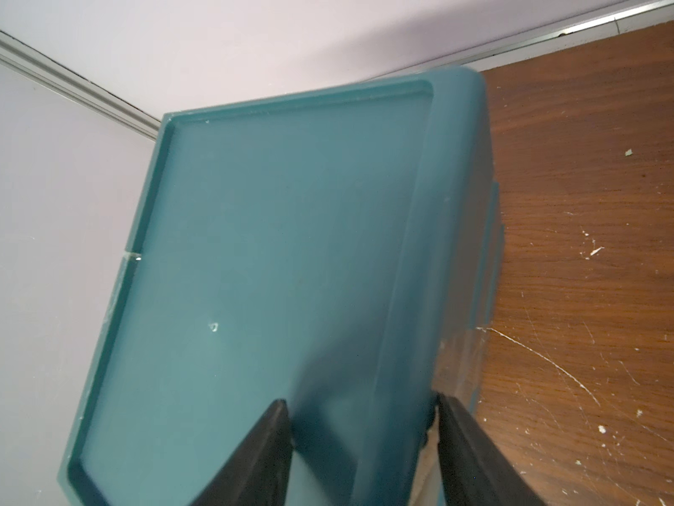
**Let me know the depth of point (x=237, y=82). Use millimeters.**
427 millimeters

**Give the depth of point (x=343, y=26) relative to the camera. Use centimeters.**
31.5 centimeters

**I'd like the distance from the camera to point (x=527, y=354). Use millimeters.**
246 millimeters

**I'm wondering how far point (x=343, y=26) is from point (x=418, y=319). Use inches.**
13.7 inches

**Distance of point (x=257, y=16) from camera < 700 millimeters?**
yes

